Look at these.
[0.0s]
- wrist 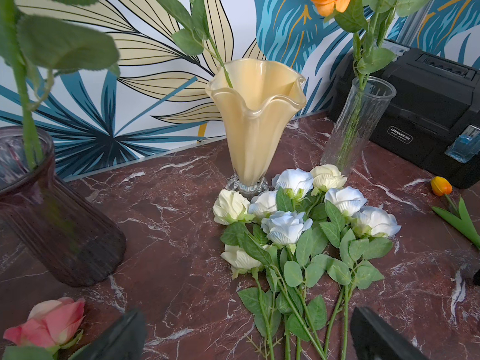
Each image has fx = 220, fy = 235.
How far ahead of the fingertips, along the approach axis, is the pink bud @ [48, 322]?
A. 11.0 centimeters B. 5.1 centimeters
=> A
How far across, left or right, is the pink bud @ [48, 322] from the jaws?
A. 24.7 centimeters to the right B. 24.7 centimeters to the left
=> B
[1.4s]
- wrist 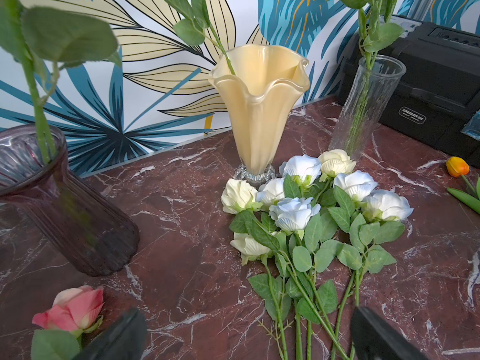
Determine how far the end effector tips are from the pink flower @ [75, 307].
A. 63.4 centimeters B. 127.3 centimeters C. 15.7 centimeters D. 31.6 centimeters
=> D
